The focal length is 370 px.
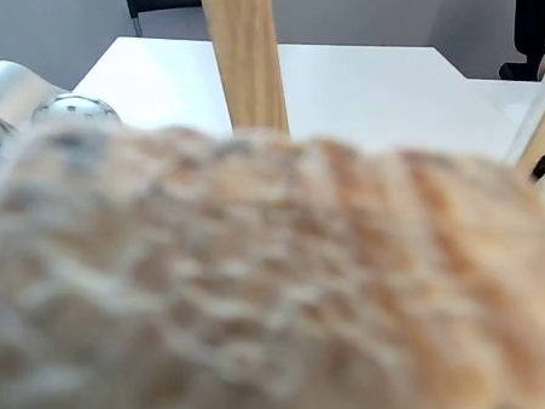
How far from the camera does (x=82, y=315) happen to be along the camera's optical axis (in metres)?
0.041

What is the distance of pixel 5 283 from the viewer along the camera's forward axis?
4.3cm

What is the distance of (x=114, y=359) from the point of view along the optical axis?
0.040 meters

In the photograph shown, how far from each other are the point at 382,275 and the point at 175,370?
31 mm

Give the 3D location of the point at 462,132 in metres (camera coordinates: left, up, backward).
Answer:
(-0.279, 0.104, -0.553)

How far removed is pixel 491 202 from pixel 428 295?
0.70 inches

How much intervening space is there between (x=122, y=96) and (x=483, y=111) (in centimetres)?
57.3

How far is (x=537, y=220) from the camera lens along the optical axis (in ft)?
0.185

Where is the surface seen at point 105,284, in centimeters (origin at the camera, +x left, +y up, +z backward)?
(2.0, -1.0, -4.3)

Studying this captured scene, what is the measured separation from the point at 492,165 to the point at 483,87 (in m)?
0.743

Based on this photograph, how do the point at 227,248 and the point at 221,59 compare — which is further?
the point at 221,59

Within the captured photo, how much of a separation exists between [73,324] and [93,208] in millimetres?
15

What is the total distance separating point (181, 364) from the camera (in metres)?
0.041

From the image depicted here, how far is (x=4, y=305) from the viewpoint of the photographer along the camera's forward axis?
4.2cm

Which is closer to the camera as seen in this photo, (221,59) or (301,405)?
(301,405)

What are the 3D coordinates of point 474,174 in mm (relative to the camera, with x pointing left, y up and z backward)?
(-31, 4, -57)

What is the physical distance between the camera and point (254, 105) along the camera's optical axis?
0.116m

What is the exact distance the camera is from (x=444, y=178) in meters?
0.055

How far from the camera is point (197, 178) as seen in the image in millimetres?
50

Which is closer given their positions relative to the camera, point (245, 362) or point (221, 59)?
point (245, 362)

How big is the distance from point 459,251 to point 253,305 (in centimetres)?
3.3
